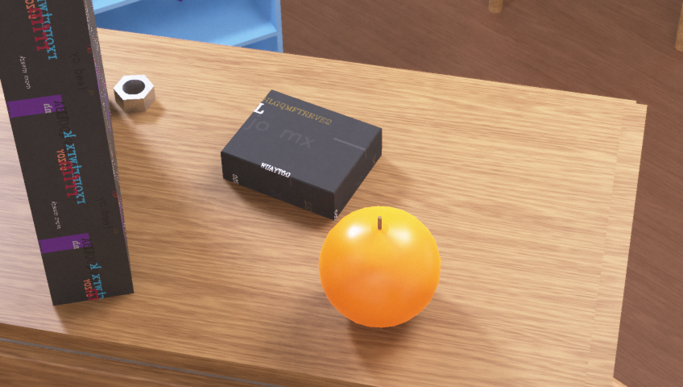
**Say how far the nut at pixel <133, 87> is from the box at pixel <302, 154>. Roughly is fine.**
Roughly 6 inches in a straight line.

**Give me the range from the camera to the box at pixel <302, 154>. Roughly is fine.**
Somewhere near 42 inches.

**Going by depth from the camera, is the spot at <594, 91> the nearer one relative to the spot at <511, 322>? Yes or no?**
no

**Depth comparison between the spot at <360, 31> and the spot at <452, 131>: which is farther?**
The spot at <360, 31> sits farther back.

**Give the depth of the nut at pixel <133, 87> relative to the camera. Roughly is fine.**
Estimated at 46 inches.

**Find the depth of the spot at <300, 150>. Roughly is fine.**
42 inches, roughly.

